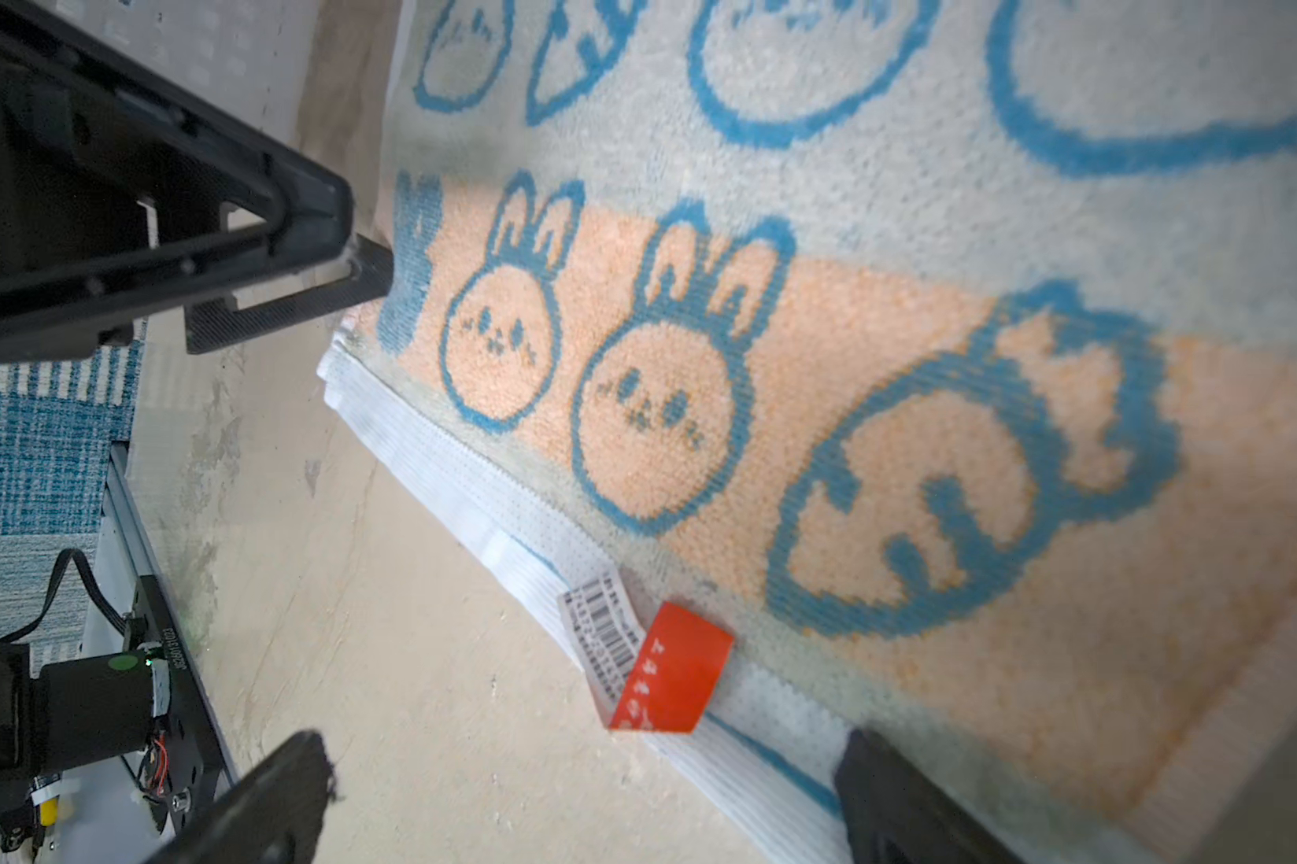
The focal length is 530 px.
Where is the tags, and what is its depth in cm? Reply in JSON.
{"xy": [656, 662], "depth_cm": 10.9}
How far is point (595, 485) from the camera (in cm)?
13.9
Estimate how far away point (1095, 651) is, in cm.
7.8
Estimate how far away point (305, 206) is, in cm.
10.9
